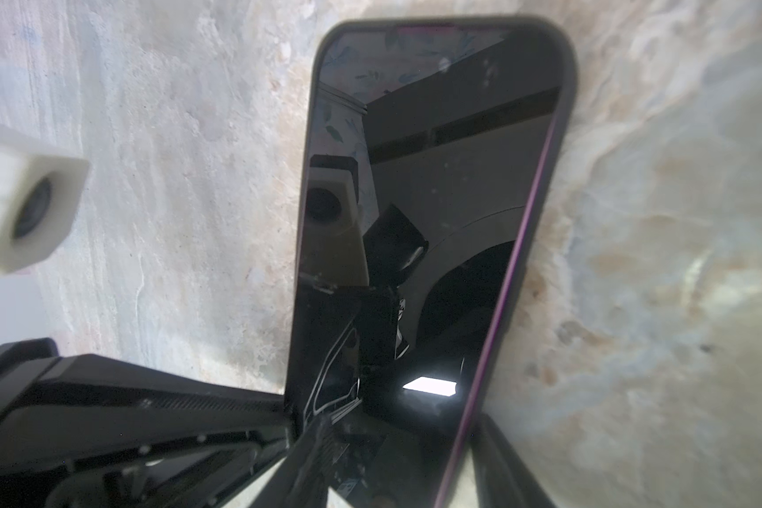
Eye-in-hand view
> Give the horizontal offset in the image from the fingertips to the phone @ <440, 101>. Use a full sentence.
The horizontal offset in the image from the tool tip to the phone @ <440, 101> is 0.4 inches right.
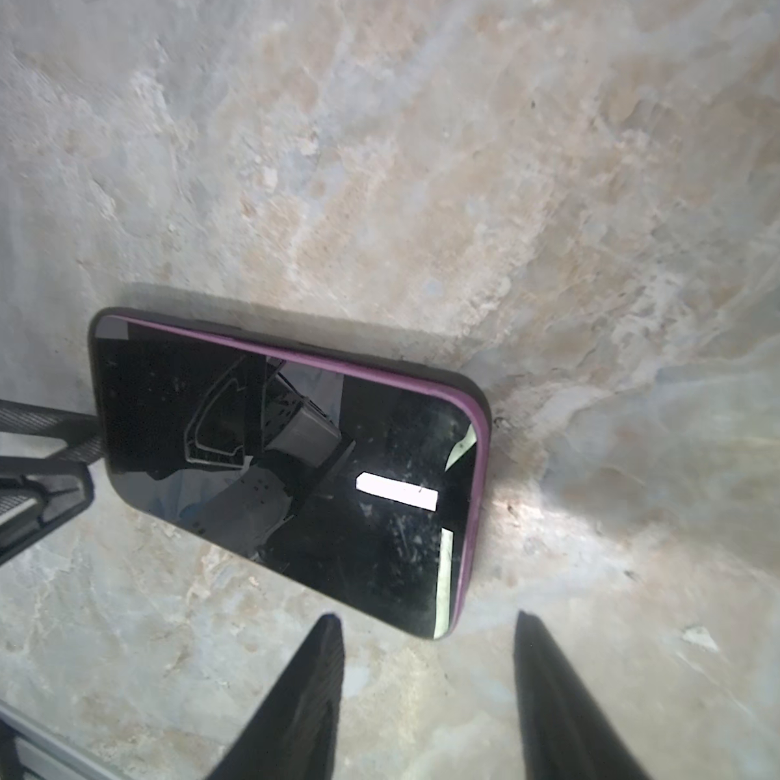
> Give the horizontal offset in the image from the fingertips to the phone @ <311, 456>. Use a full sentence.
The horizontal offset in the image from the tool tip to the phone @ <311, 456> is 1.3 inches left.
